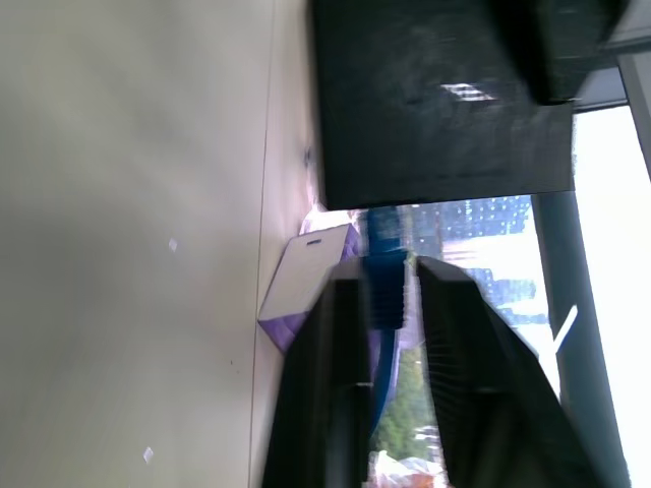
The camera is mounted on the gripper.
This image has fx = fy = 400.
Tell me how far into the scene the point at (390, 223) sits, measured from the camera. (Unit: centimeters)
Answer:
Its depth is about 10.3 centimeters.
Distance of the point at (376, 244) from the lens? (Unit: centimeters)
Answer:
Looks like 10.2 centimeters.
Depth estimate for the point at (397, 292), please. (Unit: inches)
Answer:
Depth: 3.8 inches.
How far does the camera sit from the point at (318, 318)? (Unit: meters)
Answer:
Maybe 0.077 meters.
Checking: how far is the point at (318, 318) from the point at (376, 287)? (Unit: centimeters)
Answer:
Best guess: 2.4 centimeters.
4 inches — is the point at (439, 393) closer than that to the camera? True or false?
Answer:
true
